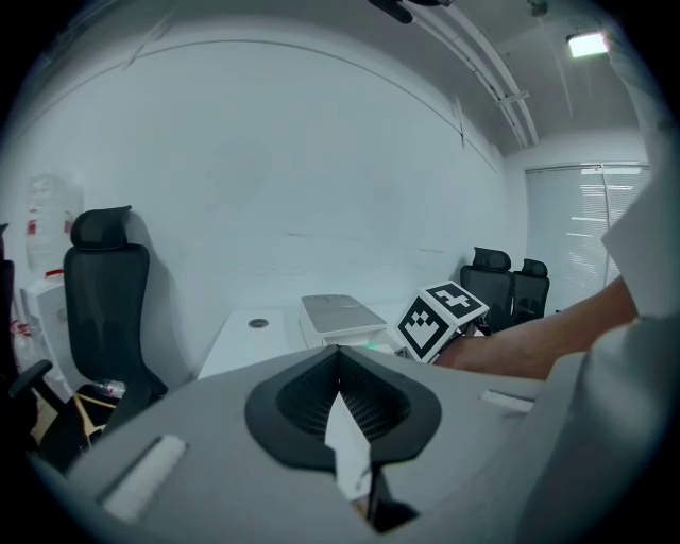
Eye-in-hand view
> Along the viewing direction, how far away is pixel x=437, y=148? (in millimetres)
approximately 879 millimetres
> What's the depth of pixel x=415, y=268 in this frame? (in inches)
approximately 35.5 inches
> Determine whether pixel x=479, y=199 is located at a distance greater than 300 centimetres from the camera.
no
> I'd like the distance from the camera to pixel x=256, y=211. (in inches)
approximately 21.5 inches
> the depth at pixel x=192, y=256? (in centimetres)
approximately 47.2 centimetres
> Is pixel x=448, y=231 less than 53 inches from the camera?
yes
